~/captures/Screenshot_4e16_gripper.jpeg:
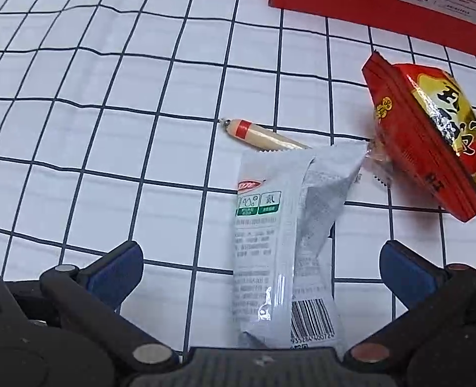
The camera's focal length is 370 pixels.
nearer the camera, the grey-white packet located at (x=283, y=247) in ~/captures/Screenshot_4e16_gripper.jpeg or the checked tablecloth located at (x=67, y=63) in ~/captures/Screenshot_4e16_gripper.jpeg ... grey-white packet
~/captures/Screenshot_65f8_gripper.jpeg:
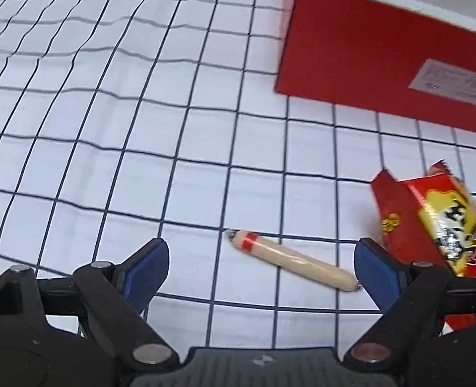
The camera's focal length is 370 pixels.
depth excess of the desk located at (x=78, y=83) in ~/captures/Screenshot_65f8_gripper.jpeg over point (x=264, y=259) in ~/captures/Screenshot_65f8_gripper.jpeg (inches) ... 2
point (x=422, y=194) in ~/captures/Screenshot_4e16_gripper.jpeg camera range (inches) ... 9
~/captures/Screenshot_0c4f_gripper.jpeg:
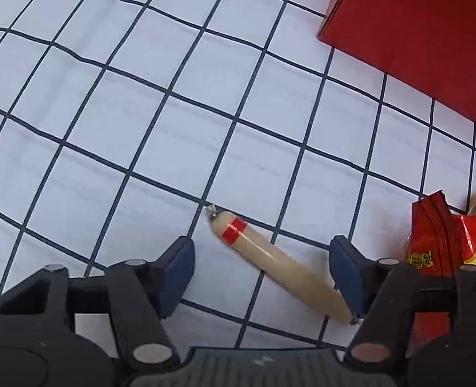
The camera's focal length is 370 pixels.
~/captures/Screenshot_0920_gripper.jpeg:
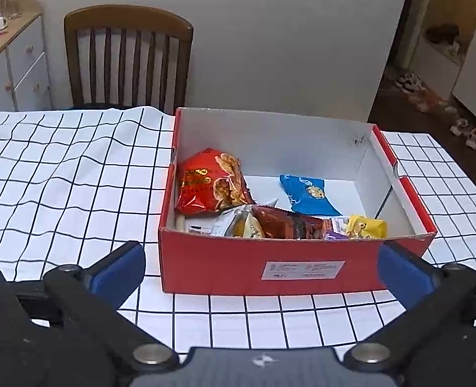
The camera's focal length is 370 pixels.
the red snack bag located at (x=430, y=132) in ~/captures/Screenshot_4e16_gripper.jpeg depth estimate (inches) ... 7
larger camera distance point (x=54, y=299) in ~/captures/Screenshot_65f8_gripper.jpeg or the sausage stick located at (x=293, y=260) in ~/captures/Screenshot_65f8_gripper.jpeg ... sausage stick located at (x=293, y=260) in ~/captures/Screenshot_65f8_gripper.jpeg
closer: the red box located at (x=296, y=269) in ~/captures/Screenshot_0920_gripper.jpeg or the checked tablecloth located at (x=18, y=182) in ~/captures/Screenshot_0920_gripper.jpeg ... red box
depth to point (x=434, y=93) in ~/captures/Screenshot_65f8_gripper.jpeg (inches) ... 10
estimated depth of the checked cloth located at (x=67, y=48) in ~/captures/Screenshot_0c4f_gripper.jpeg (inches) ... 7
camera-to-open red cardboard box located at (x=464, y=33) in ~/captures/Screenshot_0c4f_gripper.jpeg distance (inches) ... 6
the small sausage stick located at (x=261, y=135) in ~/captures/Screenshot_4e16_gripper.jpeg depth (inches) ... 9
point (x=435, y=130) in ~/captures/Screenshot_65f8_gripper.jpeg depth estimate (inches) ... 11
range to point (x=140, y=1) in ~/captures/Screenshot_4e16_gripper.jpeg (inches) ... 11
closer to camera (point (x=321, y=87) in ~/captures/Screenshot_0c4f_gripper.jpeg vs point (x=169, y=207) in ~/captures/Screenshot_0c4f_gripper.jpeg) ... point (x=169, y=207) in ~/captures/Screenshot_0c4f_gripper.jpeg
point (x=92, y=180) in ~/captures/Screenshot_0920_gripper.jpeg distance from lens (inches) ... 20
